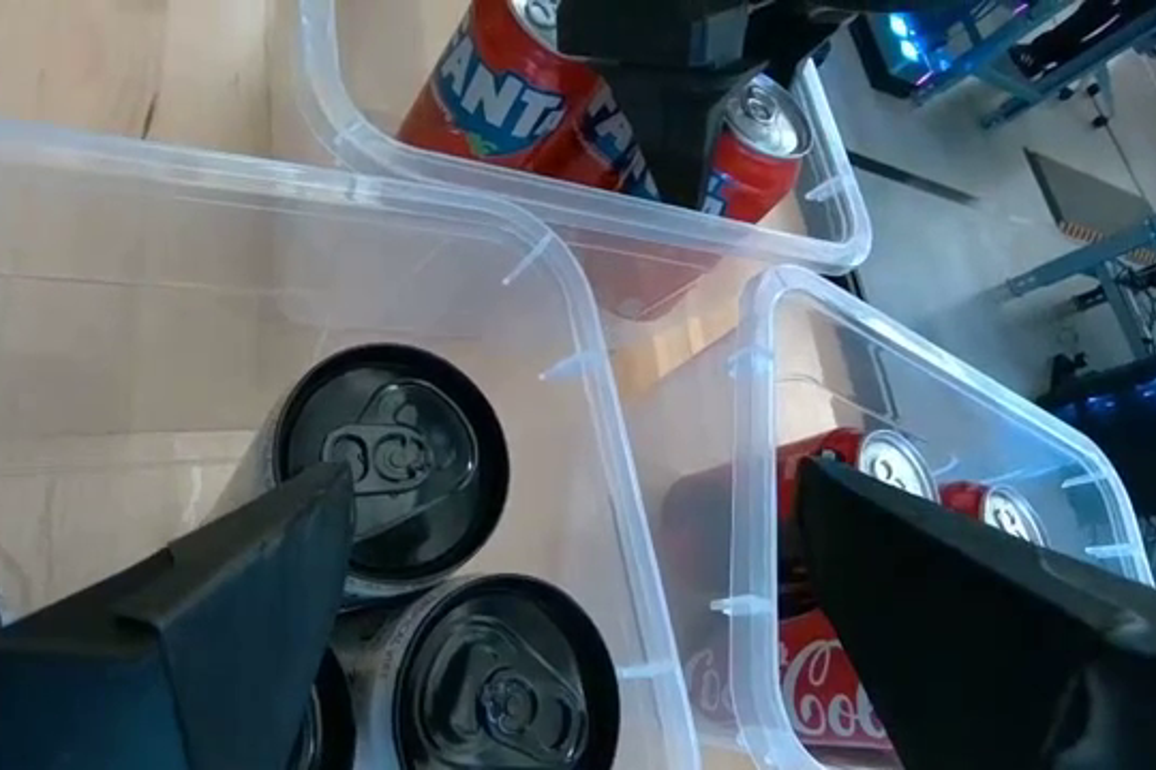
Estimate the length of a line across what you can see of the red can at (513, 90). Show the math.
Actual span ≈ 6.7 cm
Opposite edges: (446, 51), (573, 126)
Span in the image = √((573 − 446)² + (126 − 51)²) = 147 px
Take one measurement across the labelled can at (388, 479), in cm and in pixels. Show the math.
Actual span ≈ 5.4 cm
Opposite edges: (281, 402), (480, 546)
Span in the image = √((480 − 281)² + (546 − 402)²) = 246 px
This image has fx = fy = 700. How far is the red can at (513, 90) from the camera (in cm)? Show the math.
Distance = focal length × actual span / span in the image = 700 × 6.7 / 147 = 31.9 cm
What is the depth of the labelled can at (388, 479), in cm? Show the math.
Distance = focal length × actual span / span in the image = 700 × 5.4 / 246 = 15.4 cm
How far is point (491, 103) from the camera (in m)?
0.313
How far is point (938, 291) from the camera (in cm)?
241.2
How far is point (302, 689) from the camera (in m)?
0.087
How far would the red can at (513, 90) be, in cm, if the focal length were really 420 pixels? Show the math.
Distance = focal length × actual span / span in the image = 420 × 6.7 / 147 = 19.1 cm
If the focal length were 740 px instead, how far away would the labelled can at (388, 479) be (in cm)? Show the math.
Distance = focal length × actual span / span in the image = 740 × 5.4 / 246 = 16.2 cm
